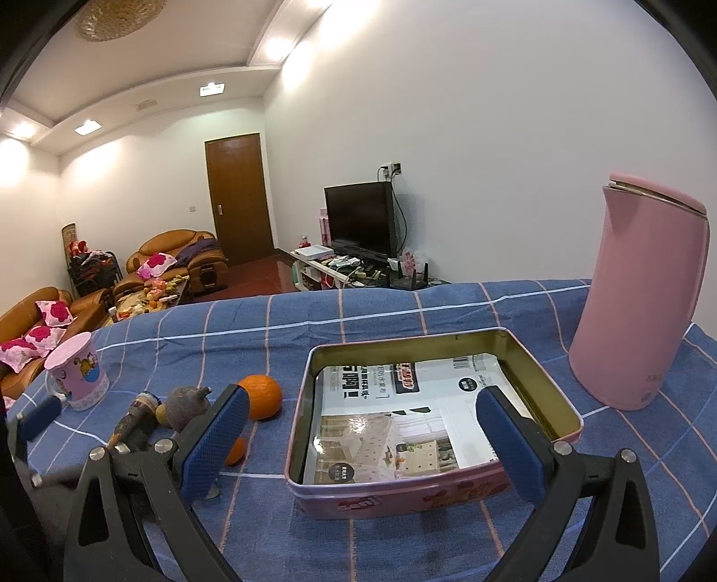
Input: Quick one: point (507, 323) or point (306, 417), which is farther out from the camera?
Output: point (507, 323)
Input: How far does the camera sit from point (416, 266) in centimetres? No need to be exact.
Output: 146 cm
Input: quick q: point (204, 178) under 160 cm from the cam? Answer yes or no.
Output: no
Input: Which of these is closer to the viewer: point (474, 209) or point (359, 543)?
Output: point (359, 543)
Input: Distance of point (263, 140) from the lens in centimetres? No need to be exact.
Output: 358 cm
